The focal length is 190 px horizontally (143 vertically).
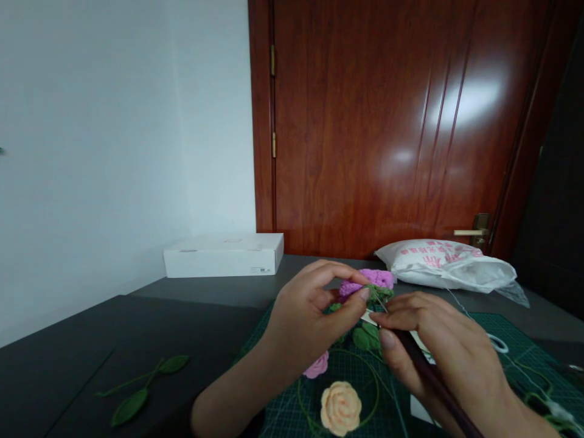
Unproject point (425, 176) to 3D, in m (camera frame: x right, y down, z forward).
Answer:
(0.524, -0.224, 0.668)

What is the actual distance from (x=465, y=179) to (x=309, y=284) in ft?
2.730

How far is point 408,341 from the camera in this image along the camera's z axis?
0.130 metres

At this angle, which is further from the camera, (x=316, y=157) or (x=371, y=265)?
(x=371, y=265)

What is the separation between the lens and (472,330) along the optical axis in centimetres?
11.7

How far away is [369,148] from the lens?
0.712 metres

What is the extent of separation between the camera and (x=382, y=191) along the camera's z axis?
74.0cm

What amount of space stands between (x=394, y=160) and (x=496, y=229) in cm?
54.9

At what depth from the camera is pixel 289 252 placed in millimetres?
961

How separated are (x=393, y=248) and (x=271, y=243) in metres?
0.441

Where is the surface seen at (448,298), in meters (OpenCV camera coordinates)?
(0.492, 0.339, 0.528)

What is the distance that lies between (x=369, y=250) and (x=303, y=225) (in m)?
0.339

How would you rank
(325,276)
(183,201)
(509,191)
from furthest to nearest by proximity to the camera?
(183,201)
(509,191)
(325,276)

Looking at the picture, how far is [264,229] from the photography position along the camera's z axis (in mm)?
962

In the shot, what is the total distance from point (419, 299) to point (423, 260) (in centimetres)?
44.8

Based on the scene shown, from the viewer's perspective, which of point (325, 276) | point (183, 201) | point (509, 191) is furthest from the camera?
point (183, 201)

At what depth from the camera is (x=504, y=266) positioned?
0.415m

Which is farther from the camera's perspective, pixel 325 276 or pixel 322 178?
pixel 322 178

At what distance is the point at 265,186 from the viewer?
2.930 feet

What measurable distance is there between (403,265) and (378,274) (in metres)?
0.375

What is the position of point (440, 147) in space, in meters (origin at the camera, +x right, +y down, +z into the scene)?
(0.559, -0.363, 0.625)

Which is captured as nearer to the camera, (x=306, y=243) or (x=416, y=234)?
(x=416, y=234)

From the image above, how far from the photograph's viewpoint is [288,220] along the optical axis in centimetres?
91.4
